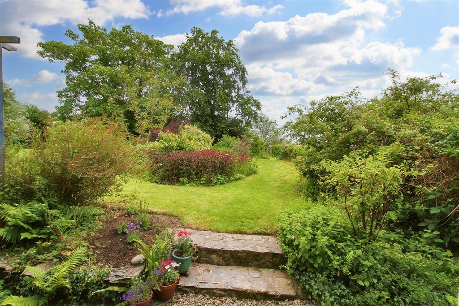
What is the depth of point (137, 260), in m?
2.629
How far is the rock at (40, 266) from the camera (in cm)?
247.2
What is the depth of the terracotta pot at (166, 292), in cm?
247.9
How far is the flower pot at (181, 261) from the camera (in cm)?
277.3
